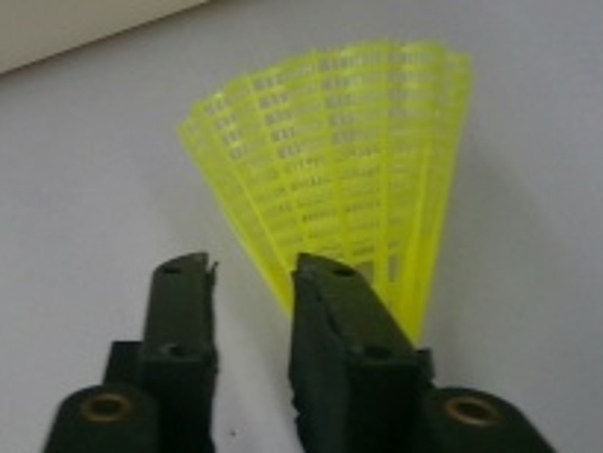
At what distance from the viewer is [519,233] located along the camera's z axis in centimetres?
17.1

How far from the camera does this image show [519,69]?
195mm

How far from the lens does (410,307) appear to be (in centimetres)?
12.3

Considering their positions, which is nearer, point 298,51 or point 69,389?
point 69,389

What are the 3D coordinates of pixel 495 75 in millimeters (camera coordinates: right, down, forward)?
(53, -42, 194)

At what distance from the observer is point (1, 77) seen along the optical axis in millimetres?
192

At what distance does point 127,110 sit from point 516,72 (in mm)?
111

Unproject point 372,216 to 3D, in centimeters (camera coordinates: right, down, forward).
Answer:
(1.2, -0.2, 12.1)

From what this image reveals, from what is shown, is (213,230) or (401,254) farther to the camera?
(213,230)

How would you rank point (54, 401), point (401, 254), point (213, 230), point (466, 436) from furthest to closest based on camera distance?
point (213, 230) > point (54, 401) > point (401, 254) > point (466, 436)

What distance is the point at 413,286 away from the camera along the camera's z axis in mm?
124

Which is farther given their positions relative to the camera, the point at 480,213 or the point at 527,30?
the point at 527,30

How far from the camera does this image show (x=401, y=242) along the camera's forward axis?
0.122 meters

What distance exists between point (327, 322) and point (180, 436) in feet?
0.081

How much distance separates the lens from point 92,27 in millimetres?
181

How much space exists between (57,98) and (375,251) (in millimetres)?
119

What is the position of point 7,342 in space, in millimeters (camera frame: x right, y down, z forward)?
(-75, 30, 153)

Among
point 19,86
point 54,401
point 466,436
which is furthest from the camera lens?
point 19,86

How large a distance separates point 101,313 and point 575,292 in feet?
0.377

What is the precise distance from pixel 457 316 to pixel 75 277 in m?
0.096

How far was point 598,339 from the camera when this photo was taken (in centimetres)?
15.9

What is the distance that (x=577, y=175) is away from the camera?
0.179m
